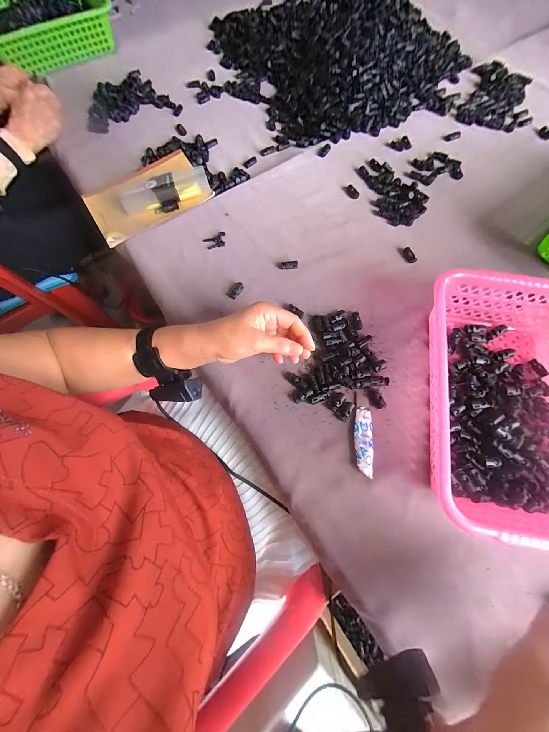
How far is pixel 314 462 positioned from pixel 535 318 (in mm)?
384

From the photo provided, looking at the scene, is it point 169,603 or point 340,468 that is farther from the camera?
point 340,468

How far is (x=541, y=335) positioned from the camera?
1.326ft

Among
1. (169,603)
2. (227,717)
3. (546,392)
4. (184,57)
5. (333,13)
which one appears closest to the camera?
(169,603)

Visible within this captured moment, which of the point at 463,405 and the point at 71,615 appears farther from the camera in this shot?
the point at 463,405

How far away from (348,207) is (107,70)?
70.1 cm

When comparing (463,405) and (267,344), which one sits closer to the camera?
(267,344)

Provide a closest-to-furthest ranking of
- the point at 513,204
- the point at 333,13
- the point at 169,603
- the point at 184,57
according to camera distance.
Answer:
the point at 169,603
the point at 513,204
the point at 333,13
the point at 184,57

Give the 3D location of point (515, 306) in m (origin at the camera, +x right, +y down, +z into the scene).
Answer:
(0.338, -0.084, 0.383)

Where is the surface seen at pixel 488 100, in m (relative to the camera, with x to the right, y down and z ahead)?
(0.460, -0.570, 0.586)

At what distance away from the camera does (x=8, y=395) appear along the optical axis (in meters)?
0.212

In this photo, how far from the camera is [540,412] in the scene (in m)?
0.366

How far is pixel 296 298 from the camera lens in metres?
0.430

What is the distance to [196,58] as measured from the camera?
30.03 inches

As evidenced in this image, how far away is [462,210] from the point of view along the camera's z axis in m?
0.496

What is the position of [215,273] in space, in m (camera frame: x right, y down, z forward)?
(-0.097, -0.151, 0.446)

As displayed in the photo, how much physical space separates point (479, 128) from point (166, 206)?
66.0cm

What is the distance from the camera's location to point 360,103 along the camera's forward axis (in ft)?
1.835

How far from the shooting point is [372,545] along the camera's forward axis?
32.4 centimetres

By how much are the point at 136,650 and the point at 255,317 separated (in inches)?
11.17

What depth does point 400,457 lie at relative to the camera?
0.357 meters

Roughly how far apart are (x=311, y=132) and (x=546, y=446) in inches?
26.98

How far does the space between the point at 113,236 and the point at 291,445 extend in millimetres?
456
